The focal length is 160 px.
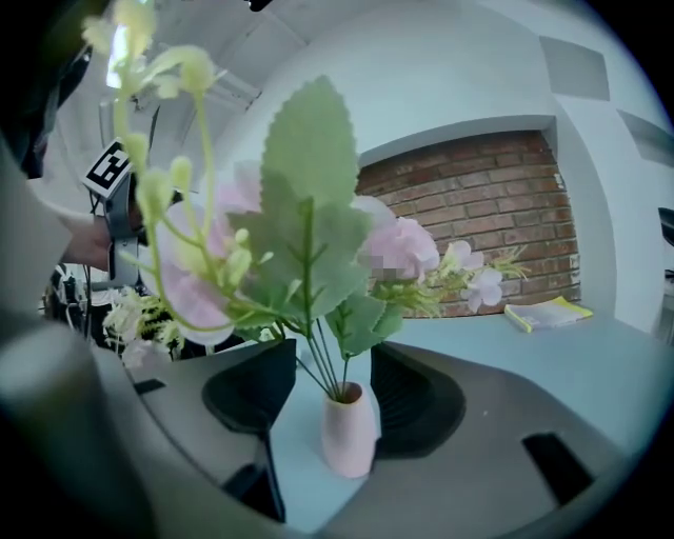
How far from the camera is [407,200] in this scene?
585 mm

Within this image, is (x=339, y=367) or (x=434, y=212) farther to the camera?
(x=434, y=212)

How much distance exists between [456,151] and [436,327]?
2.204 feet

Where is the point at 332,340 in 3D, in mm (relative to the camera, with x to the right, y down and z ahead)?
(-9, 250, 494)

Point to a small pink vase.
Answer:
(350, 431)

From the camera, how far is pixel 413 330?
1.572 ft

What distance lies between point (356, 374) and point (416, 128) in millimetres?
759

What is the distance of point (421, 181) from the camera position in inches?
21.49

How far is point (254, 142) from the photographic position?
0.994 metres

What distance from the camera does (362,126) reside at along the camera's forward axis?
1.724 feet

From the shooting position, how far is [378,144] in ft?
1.635

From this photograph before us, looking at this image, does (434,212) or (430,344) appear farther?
(434,212)

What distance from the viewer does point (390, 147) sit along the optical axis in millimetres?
506

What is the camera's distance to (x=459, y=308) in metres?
0.487

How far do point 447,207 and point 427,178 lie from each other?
143mm

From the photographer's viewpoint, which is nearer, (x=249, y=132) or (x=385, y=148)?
(x=385, y=148)

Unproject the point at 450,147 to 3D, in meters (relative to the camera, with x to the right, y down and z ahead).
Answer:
(0.459, -0.466, 0.465)

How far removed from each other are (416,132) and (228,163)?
67.20 inches
